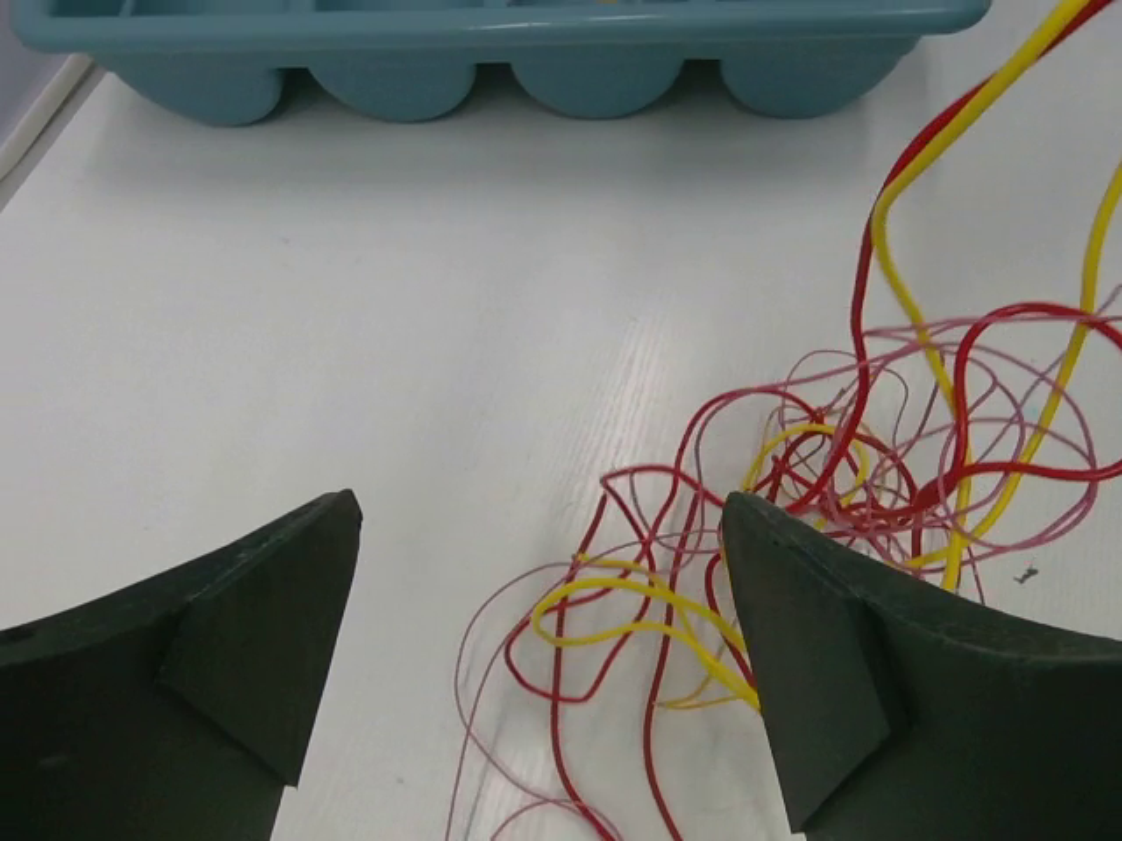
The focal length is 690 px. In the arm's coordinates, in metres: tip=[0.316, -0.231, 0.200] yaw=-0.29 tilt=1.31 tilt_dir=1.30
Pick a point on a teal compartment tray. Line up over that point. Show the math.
Teal compartment tray: at (213, 60)
Going straight down, the gripper lands at: (589, 628)
Gap right in the image ~ -0.200 m
Gap up in the image ~ 0.300 m
Image right, in the arm's axes = (cos(yaw), sin(yaw)) = (cos(-0.29), sin(-0.29)) = (0.958, -0.286)
Image up, in the arm's axes = (-sin(yaw), cos(yaw)) = (0.286, 0.958)
Move = gap right * image right + gap up * image up = -0.200 * (0.958, -0.286) + 0.300 * (0.286, 0.958) = (-0.106, 0.345) m
New position = tip + move = (0.316, -0.231) + (-0.106, 0.345) = (0.210, 0.114) m
Length of the move = sqrt((-0.106)**2 + 0.345**2) = 0.361 m
Lined up before the move (within 0.02 m)? 0.361 >= 0.02, so no
